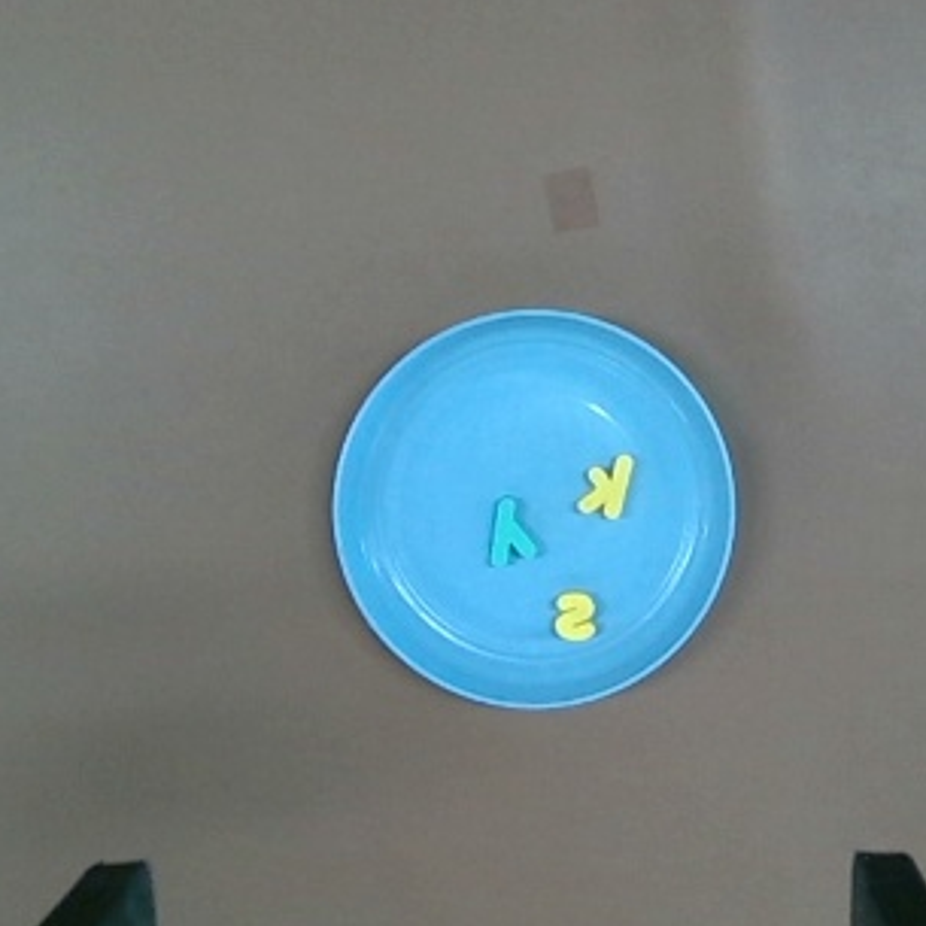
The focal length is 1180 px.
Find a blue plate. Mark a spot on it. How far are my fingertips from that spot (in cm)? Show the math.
Where the fingertips would meet: at (509, 880), depth ≈ 16.4 cm
Blue plate: at (529, 602), depth ≈ 60.3 cm
Forward = object depth - fingertip depth = 60.3 - 16.4 = 43.9 cm
Right of the fingertips ≈ -1.7 cm
Down from the fingertips ≈ 2.3 cm
Total distance = √(forward² + right² + down²) = √(43.9² + (-1.7)² + 2.3²) = 44.0 cm
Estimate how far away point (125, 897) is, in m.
0.140
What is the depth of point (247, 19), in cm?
58.5
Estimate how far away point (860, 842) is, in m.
0.620
